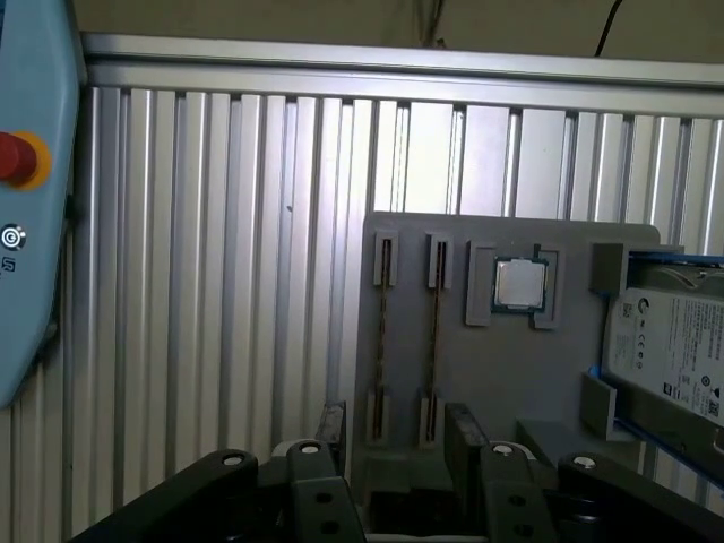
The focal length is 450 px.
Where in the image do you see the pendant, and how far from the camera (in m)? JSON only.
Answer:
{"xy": [28, 192], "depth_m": 0.281}

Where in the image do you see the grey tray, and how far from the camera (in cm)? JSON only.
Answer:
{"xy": [509, 386], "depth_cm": 31.6}

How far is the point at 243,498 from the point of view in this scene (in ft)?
0.330

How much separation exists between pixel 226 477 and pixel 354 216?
0.783ft

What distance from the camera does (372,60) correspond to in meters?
0.309

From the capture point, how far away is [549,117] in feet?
1.018

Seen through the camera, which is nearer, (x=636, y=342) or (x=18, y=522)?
(x=636, y=342)

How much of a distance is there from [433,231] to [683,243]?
0.586 feet

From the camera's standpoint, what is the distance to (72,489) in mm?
334

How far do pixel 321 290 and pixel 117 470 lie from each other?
207mm

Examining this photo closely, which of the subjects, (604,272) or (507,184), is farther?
(507,184)

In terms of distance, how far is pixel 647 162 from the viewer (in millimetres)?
311

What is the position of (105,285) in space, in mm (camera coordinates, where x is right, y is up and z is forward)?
(-187, -7, 323)

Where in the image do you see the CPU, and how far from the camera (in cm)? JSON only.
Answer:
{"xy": [520, 284], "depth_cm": 30.0}

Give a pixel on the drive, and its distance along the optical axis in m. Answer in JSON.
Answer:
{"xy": [668, 341], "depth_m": 0.244}

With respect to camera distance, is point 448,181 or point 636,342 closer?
point 636,342

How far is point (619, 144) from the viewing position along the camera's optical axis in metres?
0.311

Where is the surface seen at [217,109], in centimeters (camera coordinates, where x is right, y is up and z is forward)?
(-10.3, 11.8, 31.5)

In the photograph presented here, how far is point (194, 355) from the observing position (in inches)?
12.82

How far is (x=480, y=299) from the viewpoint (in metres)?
0.303

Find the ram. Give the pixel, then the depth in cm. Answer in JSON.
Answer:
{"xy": [432, 328], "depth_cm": 31.4}

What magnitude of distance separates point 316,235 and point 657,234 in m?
0.240
